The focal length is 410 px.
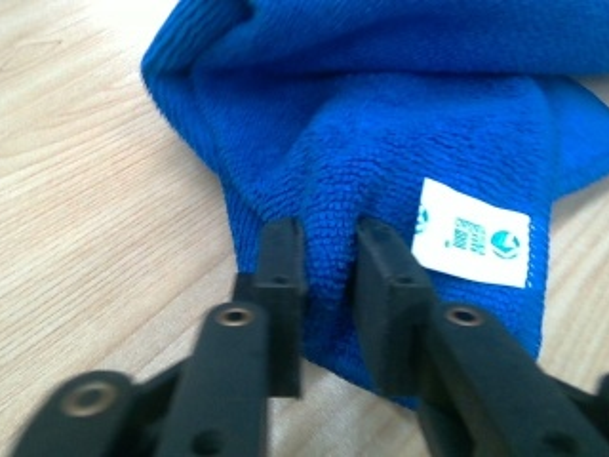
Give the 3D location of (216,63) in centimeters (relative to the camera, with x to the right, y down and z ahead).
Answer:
(-2.6, -4.8, 12.0)

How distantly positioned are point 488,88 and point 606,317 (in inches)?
3.06

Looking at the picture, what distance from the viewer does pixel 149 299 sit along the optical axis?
12.3cm

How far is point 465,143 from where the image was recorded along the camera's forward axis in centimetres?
10.3

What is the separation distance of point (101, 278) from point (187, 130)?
0.05 metres

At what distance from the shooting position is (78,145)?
0.16 m

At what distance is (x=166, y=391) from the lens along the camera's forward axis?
0.196ft

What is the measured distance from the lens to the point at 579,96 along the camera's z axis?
15.5cm

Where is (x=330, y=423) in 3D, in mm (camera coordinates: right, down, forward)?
(6, 49, 105)

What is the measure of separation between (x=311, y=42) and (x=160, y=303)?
9.1 cm

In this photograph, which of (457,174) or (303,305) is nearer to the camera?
(303,305)

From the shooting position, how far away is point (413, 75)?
0.14m

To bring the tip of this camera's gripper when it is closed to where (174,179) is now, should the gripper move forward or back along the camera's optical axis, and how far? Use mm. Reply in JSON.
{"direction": "forward", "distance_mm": 33}

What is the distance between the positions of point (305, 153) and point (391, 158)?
0.068ft

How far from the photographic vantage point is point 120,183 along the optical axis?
0.481ft

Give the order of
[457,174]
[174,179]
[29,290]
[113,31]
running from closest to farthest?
[457,174], [29,290], [174,179], [113,31]

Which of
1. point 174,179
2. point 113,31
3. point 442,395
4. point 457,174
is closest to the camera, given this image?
point 442,395

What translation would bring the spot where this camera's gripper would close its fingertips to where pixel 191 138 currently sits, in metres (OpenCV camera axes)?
(-0.039, -0.036, 0.014)

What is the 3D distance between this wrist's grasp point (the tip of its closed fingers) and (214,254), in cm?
3.7

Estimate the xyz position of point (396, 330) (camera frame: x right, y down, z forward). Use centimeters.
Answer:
(1.6, 1.8, 7.2)

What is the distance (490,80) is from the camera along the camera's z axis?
0.469 ft

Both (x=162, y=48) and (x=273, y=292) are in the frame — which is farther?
(x=162, y=48)

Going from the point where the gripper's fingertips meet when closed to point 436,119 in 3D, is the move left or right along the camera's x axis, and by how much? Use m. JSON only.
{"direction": "right", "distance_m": 0.033}

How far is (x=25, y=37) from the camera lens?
0.648 ft

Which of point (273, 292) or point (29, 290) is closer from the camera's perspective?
point (273, 292)
